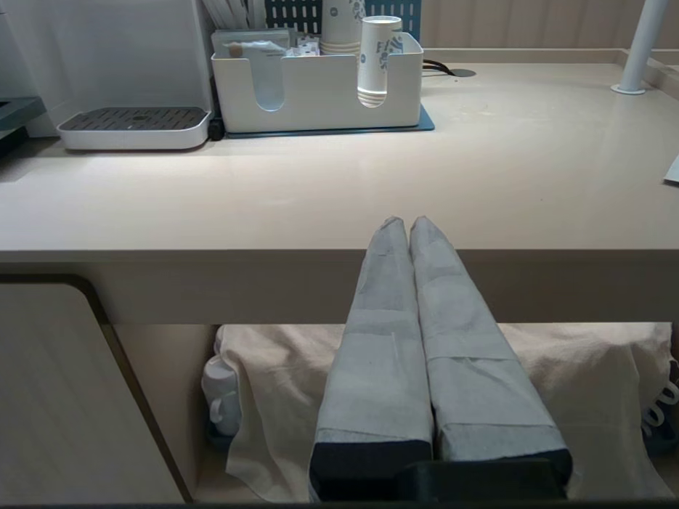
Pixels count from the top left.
**Q: distance between the surface at (x=144, y=485) and the surface at (x=149, y=133) in mm? Roughly is fine.**
498 mm.

**Guess how far the surface at (x=241, y=379) is from the lens. I need it in mm. Roughly is fine.**
736 mm.

**If I'm looking through this camera, how far away is the surface at (x=144, y=485) in mm? Roughly is fine.**
699 mm.

**Which is nearest the camera out of the surface at (x=668, y=335) and the surface at (x=645, y=284)?**
The surface at (x=645, y=284).

**Can you tell how far the surface at (x=149, y=133) is from the camera in mm? Roughly is fine.**
626 mm.

**Under 300 mm from the camera, the surface at (x=638, y=388)?**
Nope.

**Roughly how far is the surface at (x=645, y=284) from the surface at (x=241, y=379) in the actual scene in mm? Roughly is fine.**
559 mm.

**i need the depth for the surface at (x=563, y=115)
I need it in mm. Roughly is fine.**
714 mm.

